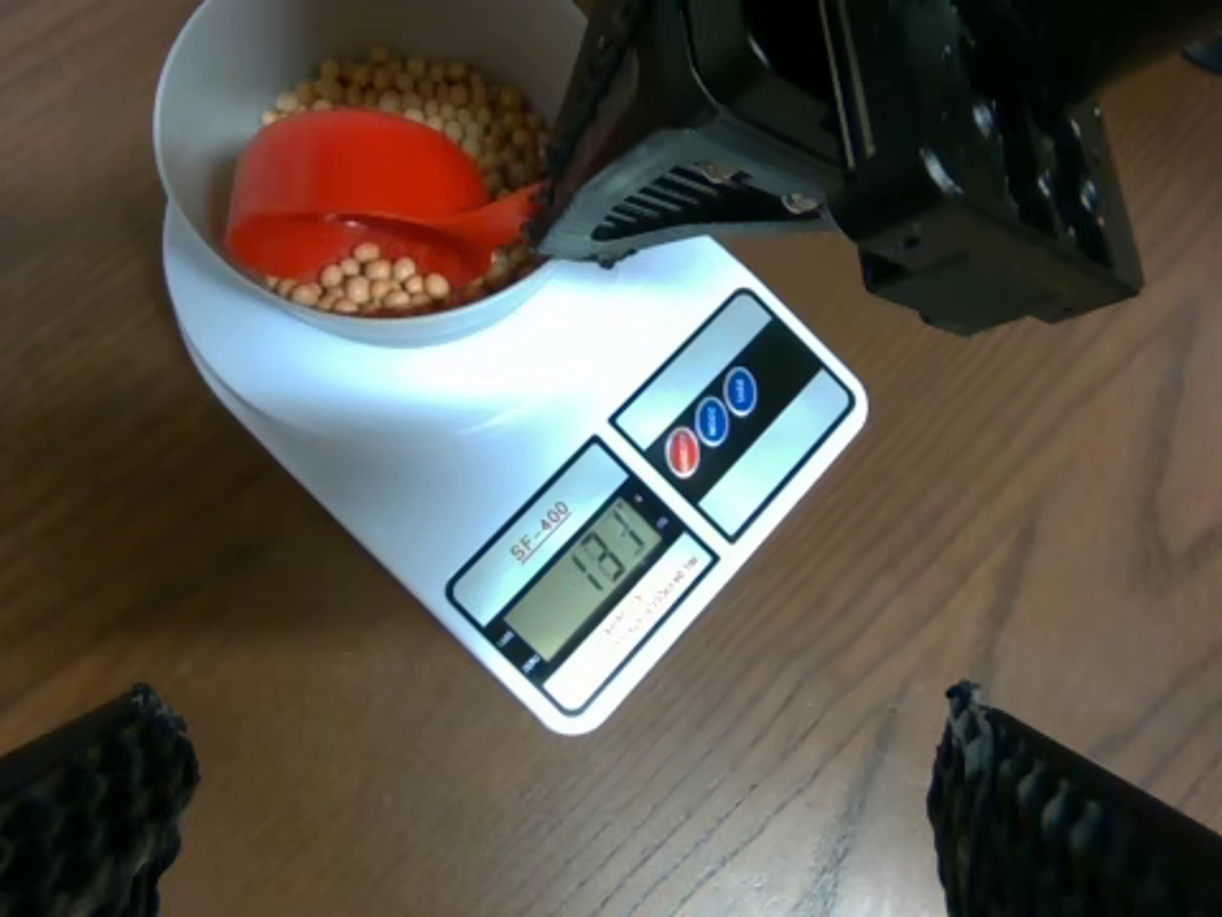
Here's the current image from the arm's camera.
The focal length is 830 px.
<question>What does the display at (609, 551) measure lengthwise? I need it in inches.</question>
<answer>I'd put the display at (609, 551) at 2 inches.</answer>
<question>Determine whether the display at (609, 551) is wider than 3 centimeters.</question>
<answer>no</answer>
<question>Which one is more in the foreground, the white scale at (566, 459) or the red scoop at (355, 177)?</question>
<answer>Closer: the red scoop</answer>
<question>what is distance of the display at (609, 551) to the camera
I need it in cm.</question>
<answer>The camera is 25 centimeters from the display at (609, 551).</answer>
